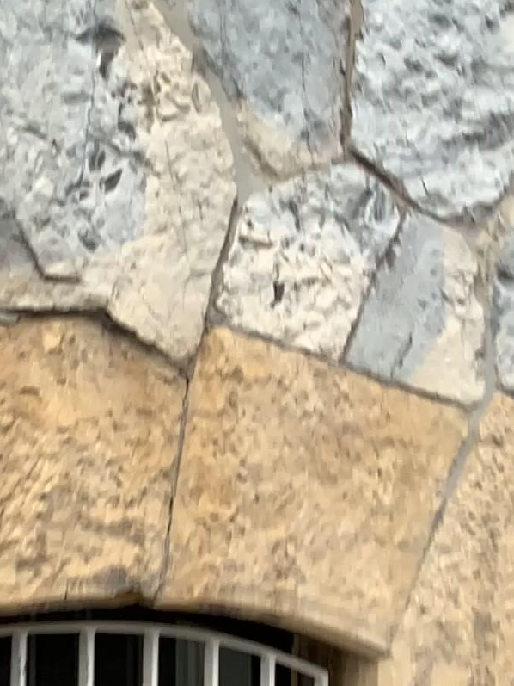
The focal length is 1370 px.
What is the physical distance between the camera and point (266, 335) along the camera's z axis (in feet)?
6.64

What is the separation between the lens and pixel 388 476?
215cm

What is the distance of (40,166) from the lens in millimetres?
1813

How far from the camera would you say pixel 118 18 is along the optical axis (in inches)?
74.2

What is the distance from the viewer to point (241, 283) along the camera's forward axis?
78.9 inches

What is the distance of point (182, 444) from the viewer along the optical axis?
76.5 inches

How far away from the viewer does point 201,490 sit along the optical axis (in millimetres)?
1961

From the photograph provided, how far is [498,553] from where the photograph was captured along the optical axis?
2294 mm

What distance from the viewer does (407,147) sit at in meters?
2.17
